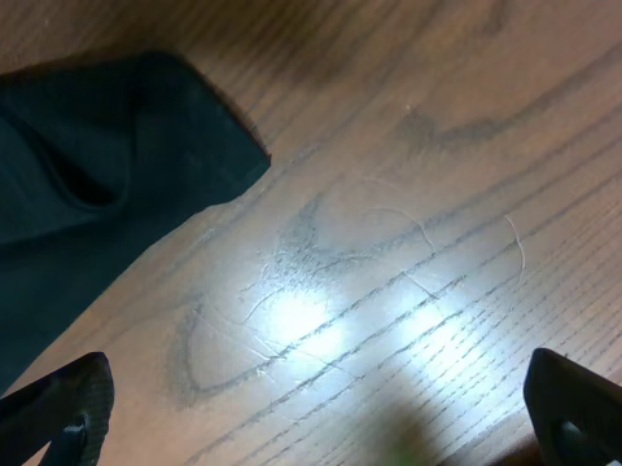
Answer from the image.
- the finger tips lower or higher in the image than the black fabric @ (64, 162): lower
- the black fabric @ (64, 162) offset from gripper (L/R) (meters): 0.108 to the left
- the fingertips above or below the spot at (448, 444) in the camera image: above
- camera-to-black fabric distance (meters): 0.178
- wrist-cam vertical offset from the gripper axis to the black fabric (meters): 0.024 up
